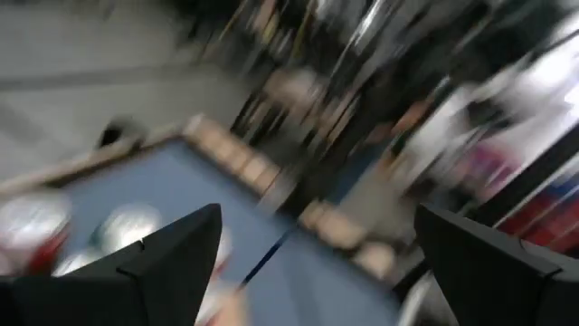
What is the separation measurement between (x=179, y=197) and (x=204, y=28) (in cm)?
402.3

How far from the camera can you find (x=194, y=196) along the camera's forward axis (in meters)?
0.647

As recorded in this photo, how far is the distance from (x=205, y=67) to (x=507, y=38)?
345.1 centimetres

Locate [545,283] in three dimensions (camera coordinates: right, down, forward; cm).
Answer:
(5.1, 2.4, 5.8)

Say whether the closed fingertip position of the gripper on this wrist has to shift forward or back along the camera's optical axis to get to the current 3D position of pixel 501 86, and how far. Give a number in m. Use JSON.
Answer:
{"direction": "forward", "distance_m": 0.251}

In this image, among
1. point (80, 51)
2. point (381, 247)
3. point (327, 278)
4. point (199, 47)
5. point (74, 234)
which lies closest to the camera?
point (74, 234)

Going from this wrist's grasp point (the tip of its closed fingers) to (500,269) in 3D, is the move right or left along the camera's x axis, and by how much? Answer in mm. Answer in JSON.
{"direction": "right", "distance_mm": 39}

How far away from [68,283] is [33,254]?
0.894ft

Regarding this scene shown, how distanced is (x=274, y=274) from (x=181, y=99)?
2323 mm

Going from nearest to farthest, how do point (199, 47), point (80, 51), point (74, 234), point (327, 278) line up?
1. point (74, 234)
2. point (327, 278)
3. point (80, 51)
4. point (199, 47)

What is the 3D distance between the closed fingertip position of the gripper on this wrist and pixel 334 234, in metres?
0.789

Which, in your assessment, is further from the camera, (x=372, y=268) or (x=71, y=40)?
(x=71, y=40)

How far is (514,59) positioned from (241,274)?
53.7cm

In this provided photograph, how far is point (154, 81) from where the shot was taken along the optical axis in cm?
253.6

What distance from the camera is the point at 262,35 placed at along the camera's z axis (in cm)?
386.6

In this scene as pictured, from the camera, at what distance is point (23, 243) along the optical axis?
231 mm

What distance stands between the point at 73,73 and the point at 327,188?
206.1 cm

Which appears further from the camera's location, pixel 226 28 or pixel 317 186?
pixel 226 28

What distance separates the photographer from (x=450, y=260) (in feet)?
0.286

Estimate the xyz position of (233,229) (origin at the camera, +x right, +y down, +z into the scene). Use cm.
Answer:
(-12.7, 13.9, 64.0)

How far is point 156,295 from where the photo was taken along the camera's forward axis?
0.065 m

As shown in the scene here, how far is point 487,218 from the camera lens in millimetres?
678

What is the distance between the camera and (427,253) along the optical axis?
9.9 cm

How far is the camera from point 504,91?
0.363m

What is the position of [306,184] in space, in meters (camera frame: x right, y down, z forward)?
(0.036, 0.047, 0.740)

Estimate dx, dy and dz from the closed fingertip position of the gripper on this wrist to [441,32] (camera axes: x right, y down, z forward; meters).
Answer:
(0.167, -0.177, 0.235)
